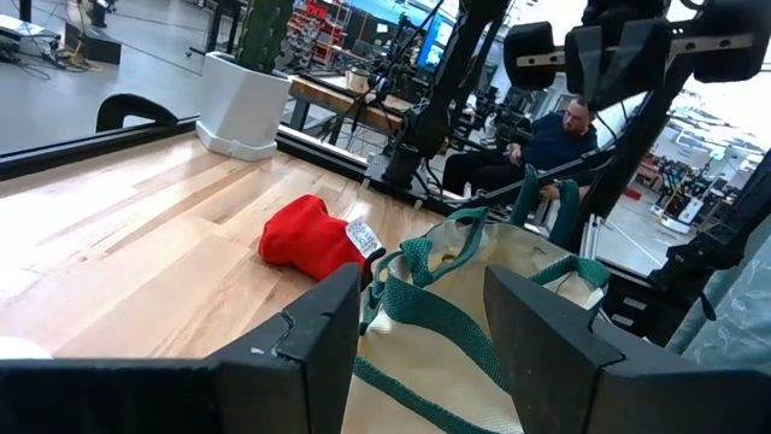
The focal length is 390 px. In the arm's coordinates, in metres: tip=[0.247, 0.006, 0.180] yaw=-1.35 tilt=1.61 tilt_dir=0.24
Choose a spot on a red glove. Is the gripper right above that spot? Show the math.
Red glove: at (306, 241)
Spot straight below the gripper: below the image
Offset right in the image ≈ -0.056 m
Offset up in the image ≈ 0.272 m
Image right, in the arm's axes = (cos(yaw), sin(yaw)) = (cos(-1.35), sin(-1.35)) = (0.219, -0.976)
Image up, in the arm's axes = (-sin(yaw), cos(yaw)) = (0.976, 0.219)
Move = offset right × image right + offset up × image up = -0.056 × (0.219, -0.976) + 0.272 × (0.976, 0.219) = (0.253, 0.114) m
Target = tip + move = (0.247, 0.006) + (0.253, 0.114) = (0.500, 0.120) m
Length of the move = √(0.253² + 0.114²) = 0.277 m
Lined up (within 0.02 m)? 0.277 ≥ 0.02, so no
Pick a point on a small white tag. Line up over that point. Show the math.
Small white tag: at (359, 233)
Spot straight below the gripper: below the image
Offset right in the image ≈ -0.009 m
Offset up in the image ≈ 0.270 m
Image right, in the arm's axes = (cos(yaw), sin(yaw)) = (cos(-1.35), sin(-1.35)) = (0.219, -0.976)
Image up, in the arm's axes = (-sin(yaw), cos(yaw)) = (0.976, 0.219)
Move = offset right × image right + offset up × image up = -0.009 × (0.219, -0.976) + 0.270 × (0.976, 0.219) = (0.262, 0.068) m
Target = tip + move = (0.247, 0.006) + (0.262, 0.068) = (0.509, 0.074) m
Length of the move = √(0.262² + 0.068²) = 0.271 m
Lined up already (within 0.02 m)? 0.271 ≥ 0.02, so no
